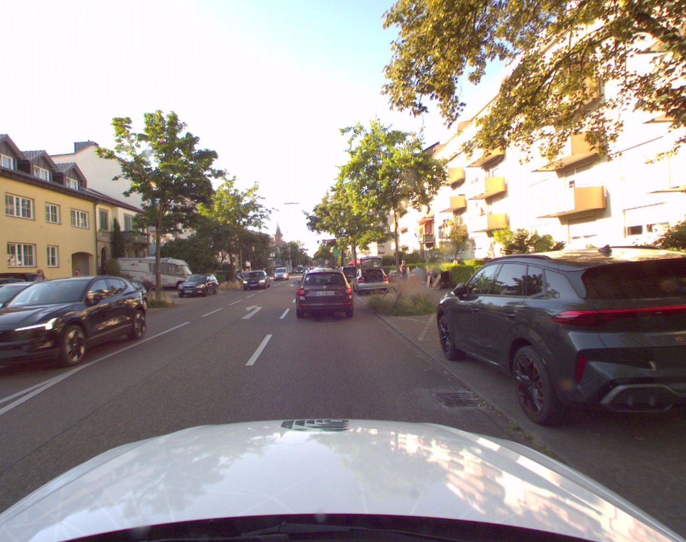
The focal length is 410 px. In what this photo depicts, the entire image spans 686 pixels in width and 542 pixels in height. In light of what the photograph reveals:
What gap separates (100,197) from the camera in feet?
121

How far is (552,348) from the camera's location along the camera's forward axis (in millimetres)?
3690

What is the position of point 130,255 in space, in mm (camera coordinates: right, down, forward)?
(-20759, -1467, 38442)

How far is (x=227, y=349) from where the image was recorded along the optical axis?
302 inches

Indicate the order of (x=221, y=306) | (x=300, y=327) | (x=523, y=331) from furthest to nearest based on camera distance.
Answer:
1. (x=221, y=306)
2. (x=300, y=327)
3. (x=523, y=331)

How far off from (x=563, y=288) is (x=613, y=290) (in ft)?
2.58

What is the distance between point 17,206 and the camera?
24384 millimetres

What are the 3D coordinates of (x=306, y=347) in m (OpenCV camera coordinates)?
(-0.74, 1.45, 7.98)

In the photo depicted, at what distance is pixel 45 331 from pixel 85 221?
100 ft

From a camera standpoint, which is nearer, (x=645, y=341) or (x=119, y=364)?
(x=645, y=341)

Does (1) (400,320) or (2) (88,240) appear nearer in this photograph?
(1) (400,320)

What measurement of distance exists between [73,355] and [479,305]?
674 cm

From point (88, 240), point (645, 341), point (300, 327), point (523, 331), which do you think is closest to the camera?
point (645, 341)

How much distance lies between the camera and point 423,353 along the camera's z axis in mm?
7271

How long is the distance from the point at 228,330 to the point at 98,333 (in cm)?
315

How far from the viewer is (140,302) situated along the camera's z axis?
9.51m

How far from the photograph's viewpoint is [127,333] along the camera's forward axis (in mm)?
8641

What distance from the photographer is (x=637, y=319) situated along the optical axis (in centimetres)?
395

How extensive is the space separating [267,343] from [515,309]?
523 cm

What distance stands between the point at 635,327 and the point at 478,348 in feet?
7.11

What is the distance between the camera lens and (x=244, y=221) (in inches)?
1540

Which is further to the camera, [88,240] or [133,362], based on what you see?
[88,240]

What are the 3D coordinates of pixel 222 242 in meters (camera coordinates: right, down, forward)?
(-10.18, -2.31, 33.52)
